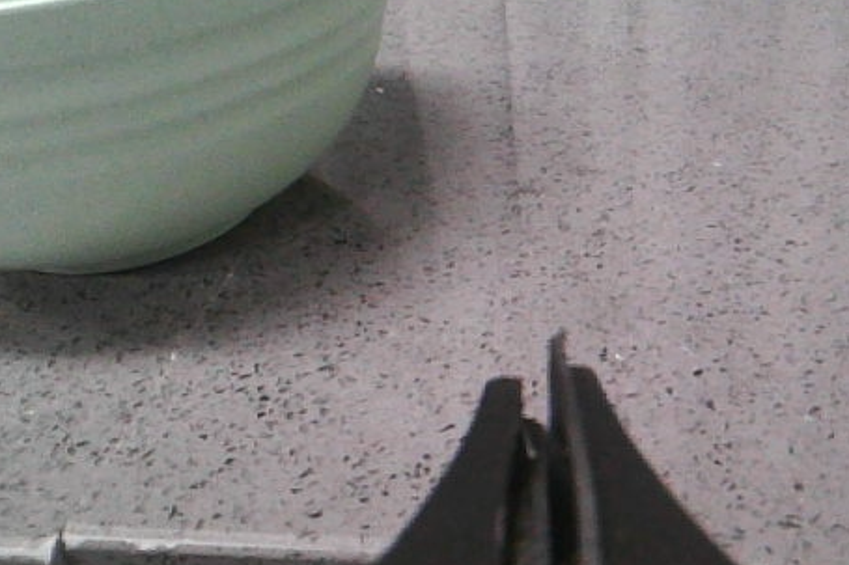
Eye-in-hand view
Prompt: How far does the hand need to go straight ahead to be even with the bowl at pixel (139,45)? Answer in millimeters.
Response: Moving straight along its axis, the tool tip reaches the level of the bowl at pixel (139,45) after 99 mm.

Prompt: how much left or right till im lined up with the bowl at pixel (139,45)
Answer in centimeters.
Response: Laterally, the bowl at pixel (139,45) lies away from the gripper tips by 8.7 cm to the left.

